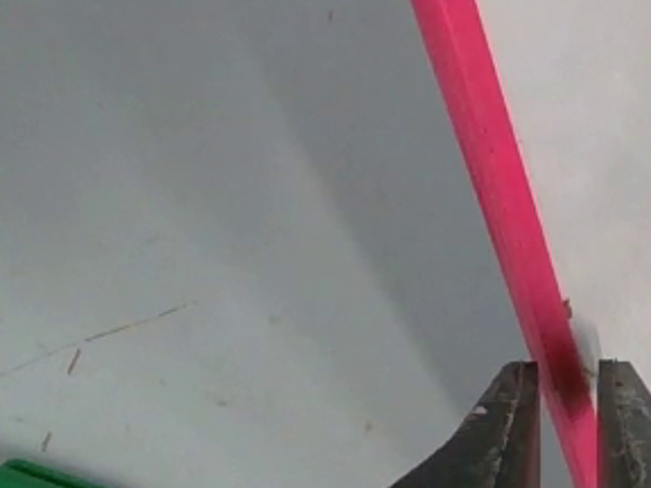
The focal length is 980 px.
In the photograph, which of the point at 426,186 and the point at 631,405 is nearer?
the point at 631,405

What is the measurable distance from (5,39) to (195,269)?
8.1 centimetres

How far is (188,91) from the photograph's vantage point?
291 mm

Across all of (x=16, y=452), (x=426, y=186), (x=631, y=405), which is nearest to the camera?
(x=631, y=405)

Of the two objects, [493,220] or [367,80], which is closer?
[493,220]

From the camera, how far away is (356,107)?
11.55 inches

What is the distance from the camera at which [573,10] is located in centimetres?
11.7

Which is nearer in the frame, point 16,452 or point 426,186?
point 16,452

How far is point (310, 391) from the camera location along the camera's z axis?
26.7 centimetres

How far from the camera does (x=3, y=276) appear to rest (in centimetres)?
27.2

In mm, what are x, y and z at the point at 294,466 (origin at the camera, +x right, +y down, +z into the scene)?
(-7, 58, 261)

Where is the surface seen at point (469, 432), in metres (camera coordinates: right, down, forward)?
(0.016, 0.022, 0.110)

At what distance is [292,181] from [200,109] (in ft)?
0.11

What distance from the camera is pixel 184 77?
0.959 ft

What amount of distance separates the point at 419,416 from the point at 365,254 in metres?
0.05

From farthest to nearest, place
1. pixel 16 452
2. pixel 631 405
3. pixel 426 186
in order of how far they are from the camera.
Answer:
pixel 426 186
pixel 16 452
pixel 631 405

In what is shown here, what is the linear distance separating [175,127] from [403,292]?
0.08 metres

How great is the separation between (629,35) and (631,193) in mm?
23

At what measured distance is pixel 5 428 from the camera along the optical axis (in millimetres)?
261

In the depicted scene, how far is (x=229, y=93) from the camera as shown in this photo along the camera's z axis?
0.957 feet

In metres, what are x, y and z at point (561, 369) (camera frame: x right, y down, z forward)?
(0.034, 0.018, 0.140)

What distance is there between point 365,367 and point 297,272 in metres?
0.03

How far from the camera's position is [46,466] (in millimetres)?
260
